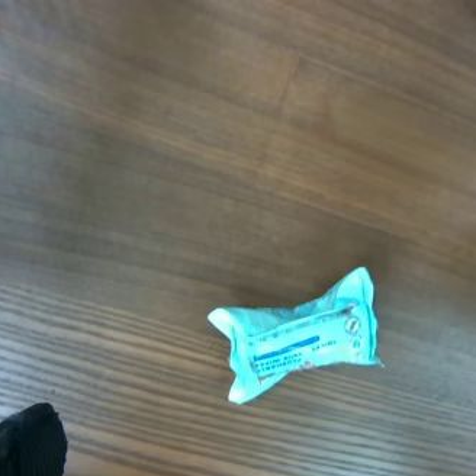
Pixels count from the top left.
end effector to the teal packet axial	20.9 cm
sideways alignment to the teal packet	right 1.1 cm
